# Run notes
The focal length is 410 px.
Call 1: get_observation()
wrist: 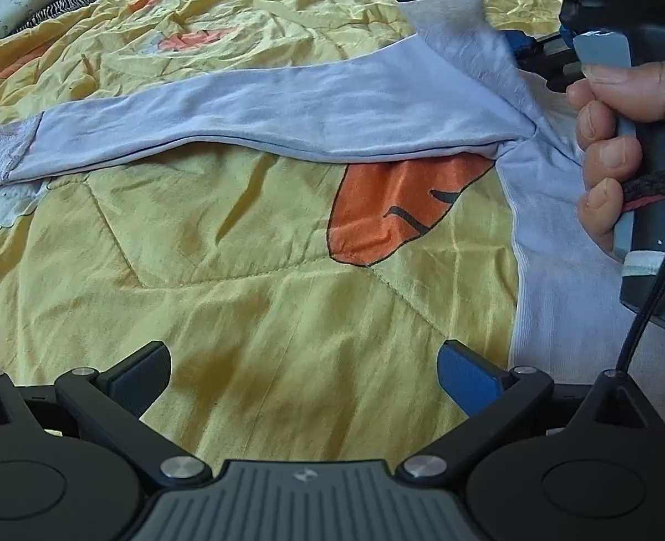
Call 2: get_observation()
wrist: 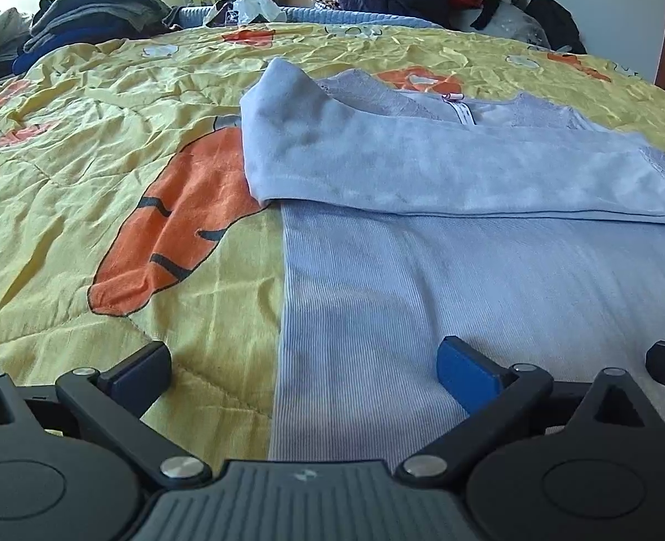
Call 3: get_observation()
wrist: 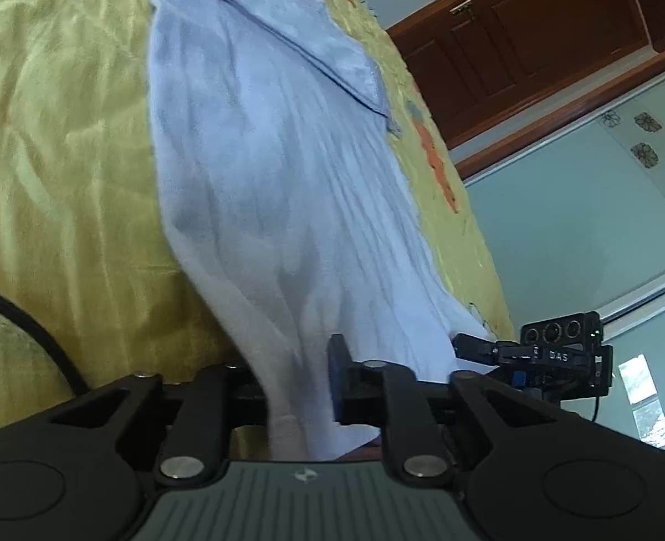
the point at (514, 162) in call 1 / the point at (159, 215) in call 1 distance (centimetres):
19.7
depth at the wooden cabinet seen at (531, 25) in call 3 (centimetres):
190.5
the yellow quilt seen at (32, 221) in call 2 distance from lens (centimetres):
20.2
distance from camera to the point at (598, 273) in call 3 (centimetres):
96.6
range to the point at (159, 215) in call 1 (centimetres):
19.7
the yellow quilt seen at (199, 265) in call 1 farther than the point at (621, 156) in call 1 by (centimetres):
7.6
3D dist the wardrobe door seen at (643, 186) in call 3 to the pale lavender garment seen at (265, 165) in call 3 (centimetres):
124.8
